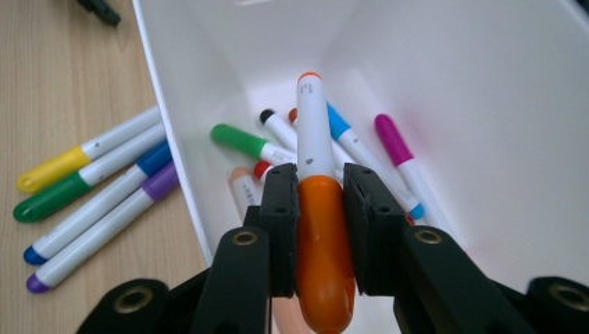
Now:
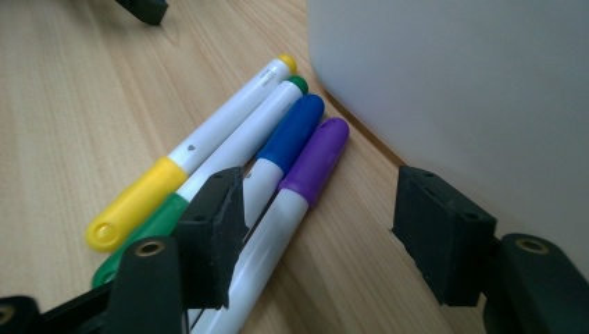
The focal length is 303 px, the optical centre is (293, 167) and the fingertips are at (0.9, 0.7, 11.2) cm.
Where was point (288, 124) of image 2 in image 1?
[161, 147]
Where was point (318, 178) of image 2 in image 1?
[164, 188]
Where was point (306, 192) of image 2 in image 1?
[152, 195]
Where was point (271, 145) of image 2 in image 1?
[145, 158]
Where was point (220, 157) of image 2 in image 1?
[112, 157]
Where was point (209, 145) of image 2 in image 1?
[108, 146]
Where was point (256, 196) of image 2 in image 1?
[123, 188]
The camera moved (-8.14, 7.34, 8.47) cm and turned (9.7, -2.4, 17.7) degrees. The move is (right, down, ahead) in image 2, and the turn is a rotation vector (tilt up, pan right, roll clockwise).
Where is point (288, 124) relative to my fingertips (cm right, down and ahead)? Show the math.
Match in image 1: (161, 147)
Lens distortion: small
Corrected for the turn = (161, 147) rotated by (-9.7, 2.4, -17.7) degrees = (182, 237)
Disparity in y = 237 - 124 = 113 px
Pixels from centre = 237 - 167 = 70 px
Depth = (focal length · move down - pixels from centre · move ahead) / disparity = (303 · 7.34 - 70 · 8.47) / 113 = (2224.02 - 592.9) / 113 = 1631.12 / 113 = 14.4 cm
Right of the camera = (x - centre x) · depth / focal length = (288 - 293) · 14.4 / 303 = -0.2 cm
Down from the camera = (y - centre y) · depth / focal length = (124 - 167) · 14.4 / 303 = -2.0 cm
Offset = (right, down, depth) - fingertips = (-0.2, -2.0, 14.4) - (0.9, 0.7, 11.2) = (-1.1, -2.7, 3.2) cm
Between the fingers? no
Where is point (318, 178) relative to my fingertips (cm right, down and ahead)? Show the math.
Match in image 1: (164, 188)
Lens distortion: small
Corrected for the turn = (164, 188) rotated by (-9.7, 2.4, -17.7) degrees = (195, 277)
Disparity in x = 195 - 318 = -123 px
Pixels from centre = 195 - 293 = -98 px
Depth = (focal length · move right - pixels from centre · move ahead) / disparity = (303 · (-8.14) - (-98) · 8.47) / (-123) = (-2466.42 - (-830.06)) / (-123) = -1636.36 / (-123) = 13.3 cm
Right of the camera = (x - centre x) · depth / focal length = (318 - 293) · 13.3 / 303 = 1.1 cm
Down from the camera = (y - centre y) · depth / focal length = (178 - 167) · 13.3 / 303 = 0.5 cm
Offset = (right, down, depth) - fingertips = (1.1, 0.5, 13.3) - (0.9, 0.7, 11.2) = (0.2, -0.2, 2.1) cm
Between the fingers? no
